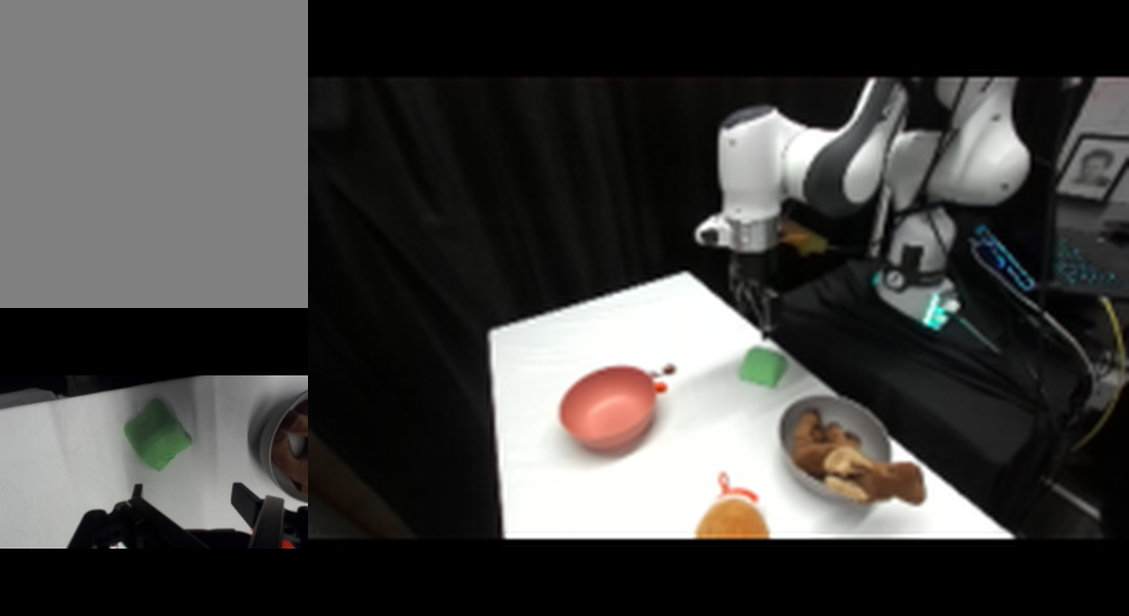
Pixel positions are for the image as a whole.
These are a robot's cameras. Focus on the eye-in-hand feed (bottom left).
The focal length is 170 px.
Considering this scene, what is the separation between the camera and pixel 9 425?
0.918ft

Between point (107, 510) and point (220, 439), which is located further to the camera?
point (107, 510)

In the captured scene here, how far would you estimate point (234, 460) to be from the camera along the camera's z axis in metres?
0.297

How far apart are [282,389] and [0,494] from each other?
1.728 ft

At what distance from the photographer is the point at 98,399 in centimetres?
27.1

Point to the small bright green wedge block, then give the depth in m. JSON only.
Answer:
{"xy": [157, 435], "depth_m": 0.256}

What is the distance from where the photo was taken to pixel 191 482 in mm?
305

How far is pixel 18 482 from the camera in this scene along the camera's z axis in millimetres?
303

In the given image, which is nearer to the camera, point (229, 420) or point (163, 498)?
point (229, 420)

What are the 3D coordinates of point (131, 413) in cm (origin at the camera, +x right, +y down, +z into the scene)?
(-3.9, -8.5, 27.7)

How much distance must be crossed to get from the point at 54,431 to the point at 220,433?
0.284 m

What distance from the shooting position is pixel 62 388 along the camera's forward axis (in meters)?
1.079

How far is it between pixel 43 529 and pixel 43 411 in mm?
225

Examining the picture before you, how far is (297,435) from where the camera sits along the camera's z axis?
0.280 metres

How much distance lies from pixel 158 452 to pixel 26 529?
301mm

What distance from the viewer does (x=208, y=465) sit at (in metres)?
0.299

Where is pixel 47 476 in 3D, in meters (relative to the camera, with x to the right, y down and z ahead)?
(-0.194, 0.022, 0.301)

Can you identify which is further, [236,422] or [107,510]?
[107,510]
